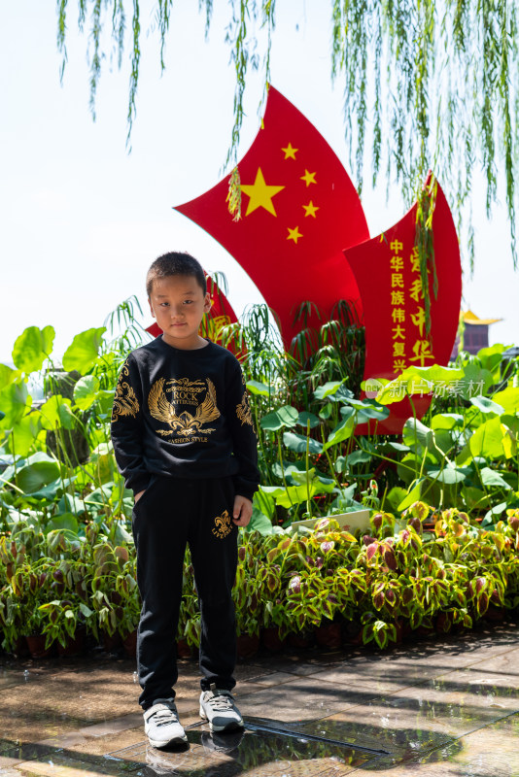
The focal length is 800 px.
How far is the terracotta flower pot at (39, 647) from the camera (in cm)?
308.8
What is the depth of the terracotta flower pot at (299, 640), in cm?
302.7
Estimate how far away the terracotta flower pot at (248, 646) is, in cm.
293.9
